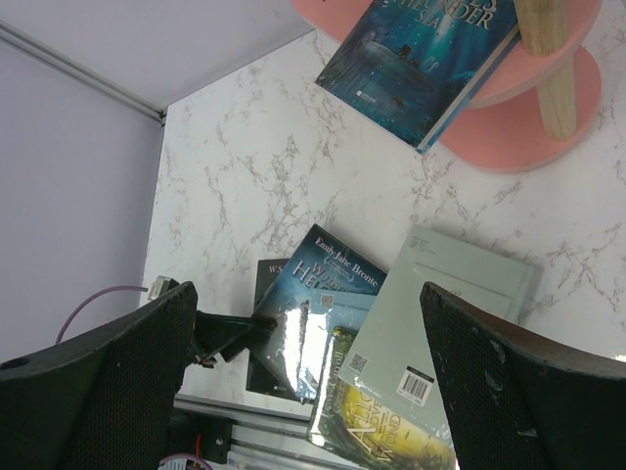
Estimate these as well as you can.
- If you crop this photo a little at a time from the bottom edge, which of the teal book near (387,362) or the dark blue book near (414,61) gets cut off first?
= the teal book
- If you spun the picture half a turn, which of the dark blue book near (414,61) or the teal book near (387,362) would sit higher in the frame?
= the teal book
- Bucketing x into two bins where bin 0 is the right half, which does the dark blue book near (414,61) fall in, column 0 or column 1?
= column 0
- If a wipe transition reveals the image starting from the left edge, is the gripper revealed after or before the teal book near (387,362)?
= before
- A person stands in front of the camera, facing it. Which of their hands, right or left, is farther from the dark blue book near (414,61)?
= right
